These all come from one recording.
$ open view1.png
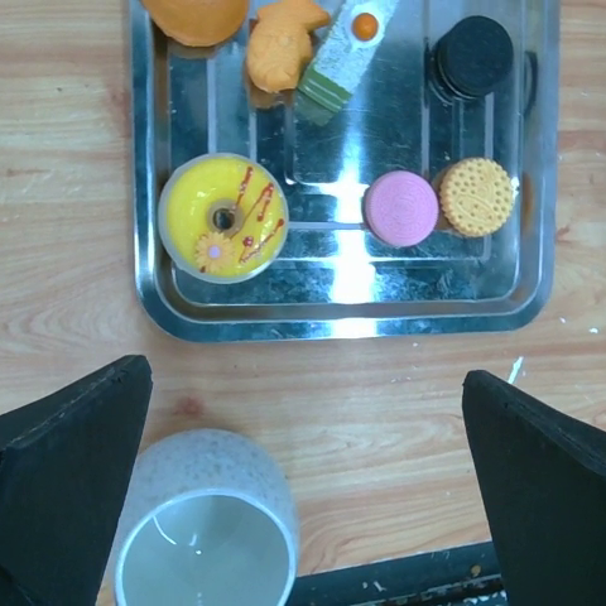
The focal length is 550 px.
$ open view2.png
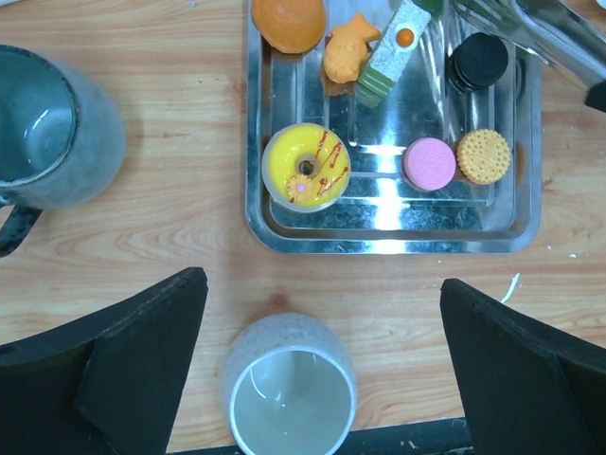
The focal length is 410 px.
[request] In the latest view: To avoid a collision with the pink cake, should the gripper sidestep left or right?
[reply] Left.
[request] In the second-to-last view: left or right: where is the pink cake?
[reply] Right.
